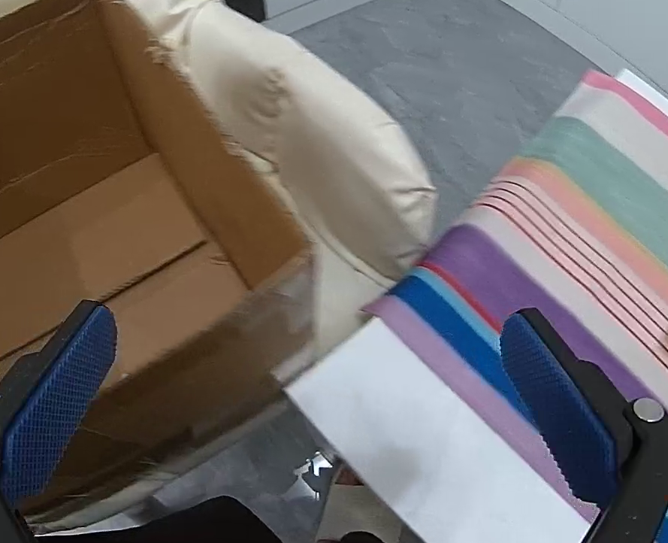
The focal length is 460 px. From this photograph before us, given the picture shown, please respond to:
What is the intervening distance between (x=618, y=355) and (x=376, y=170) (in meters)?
0.24

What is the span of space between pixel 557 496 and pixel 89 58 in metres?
0.50

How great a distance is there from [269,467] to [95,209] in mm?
494

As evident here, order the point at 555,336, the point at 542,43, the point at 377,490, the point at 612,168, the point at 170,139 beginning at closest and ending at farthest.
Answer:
the point at 555,336 < the point at 377,490 < the point at 170,139 < the point at 612,168 < the point at 542,43

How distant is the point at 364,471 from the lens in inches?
11.42

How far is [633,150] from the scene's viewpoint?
40.3 centimetres

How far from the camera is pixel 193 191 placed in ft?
1.19

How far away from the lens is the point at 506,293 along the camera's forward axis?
342 mm

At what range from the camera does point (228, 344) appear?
18.1 centimetres

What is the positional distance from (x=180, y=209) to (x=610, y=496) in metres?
0.41

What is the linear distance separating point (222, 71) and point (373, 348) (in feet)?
0.94

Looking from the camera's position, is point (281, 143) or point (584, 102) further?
point (584, 102)

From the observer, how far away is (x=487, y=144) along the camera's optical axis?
989 mm

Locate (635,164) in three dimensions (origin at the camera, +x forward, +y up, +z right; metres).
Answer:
(0.395, 0.092, 0.312)

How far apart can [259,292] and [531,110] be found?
3.569 ft

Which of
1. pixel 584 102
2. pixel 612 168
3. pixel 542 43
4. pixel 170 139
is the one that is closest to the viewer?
pixel 170 139

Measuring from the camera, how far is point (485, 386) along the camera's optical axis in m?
0.31

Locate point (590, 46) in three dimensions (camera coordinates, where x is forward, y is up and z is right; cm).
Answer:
(108.3, 60.9, 76.9)

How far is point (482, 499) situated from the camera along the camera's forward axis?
0.913 feet

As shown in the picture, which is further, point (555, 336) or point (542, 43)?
point (542, 43)

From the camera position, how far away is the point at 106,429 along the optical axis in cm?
18.1

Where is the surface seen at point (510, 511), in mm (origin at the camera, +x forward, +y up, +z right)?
(273, -171, 121)

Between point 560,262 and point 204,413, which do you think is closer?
point 204,413
